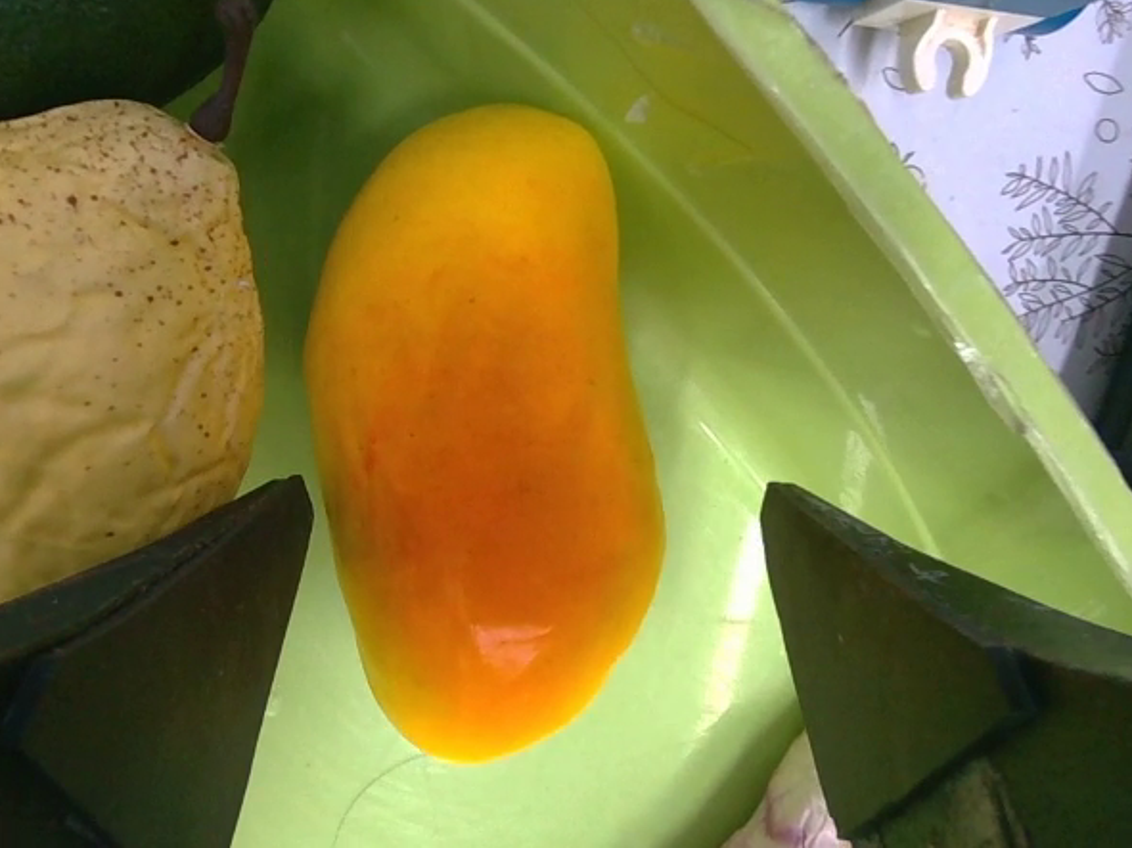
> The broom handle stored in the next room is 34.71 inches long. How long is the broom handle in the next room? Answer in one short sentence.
The broom handle is 34.71 inches long.
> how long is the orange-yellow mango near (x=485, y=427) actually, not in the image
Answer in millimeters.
105 mm.
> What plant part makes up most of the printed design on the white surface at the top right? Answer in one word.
Leaves
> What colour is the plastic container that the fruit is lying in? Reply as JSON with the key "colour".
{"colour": "green"}
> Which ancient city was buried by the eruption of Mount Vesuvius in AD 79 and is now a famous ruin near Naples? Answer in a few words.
The Roman city of Pompeii
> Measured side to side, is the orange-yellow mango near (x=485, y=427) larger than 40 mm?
Yes.
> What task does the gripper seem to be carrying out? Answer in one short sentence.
The gripper seems to be reaching for a mango in a plastic container.
